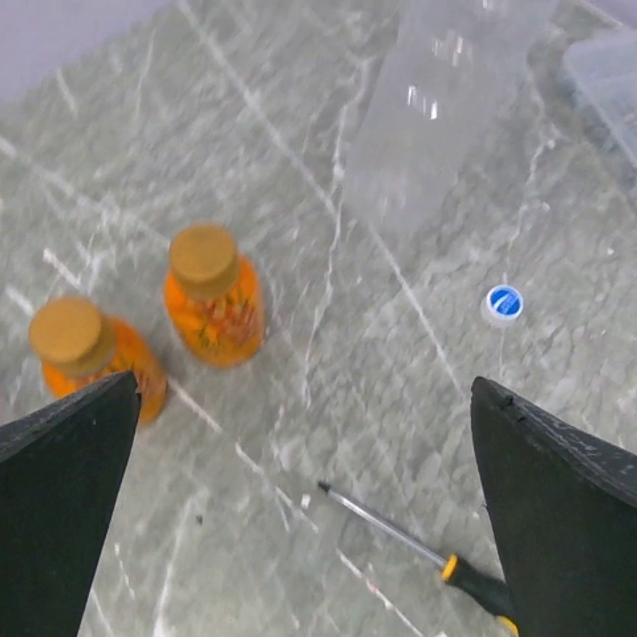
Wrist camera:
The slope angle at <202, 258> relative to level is 3 degrees.
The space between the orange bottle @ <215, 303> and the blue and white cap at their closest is 17.5 centimetres.
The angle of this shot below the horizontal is 65 degrees.
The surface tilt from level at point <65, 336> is 2 degrees.
